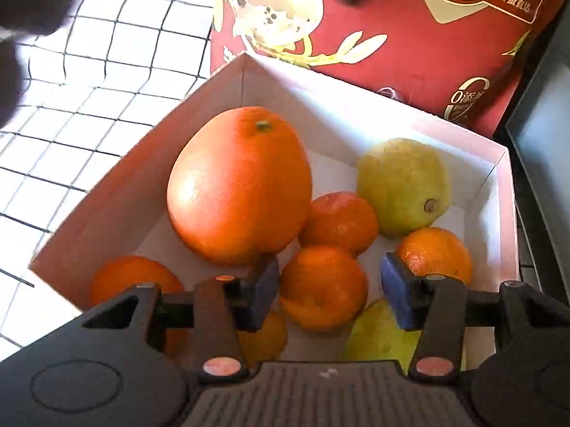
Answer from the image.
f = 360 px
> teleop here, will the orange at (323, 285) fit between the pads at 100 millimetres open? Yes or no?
Yes.
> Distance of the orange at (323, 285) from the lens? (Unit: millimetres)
162 millimetres.
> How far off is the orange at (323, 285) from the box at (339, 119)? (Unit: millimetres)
123 millimetres.
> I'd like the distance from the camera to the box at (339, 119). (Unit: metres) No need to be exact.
0.25 metres.
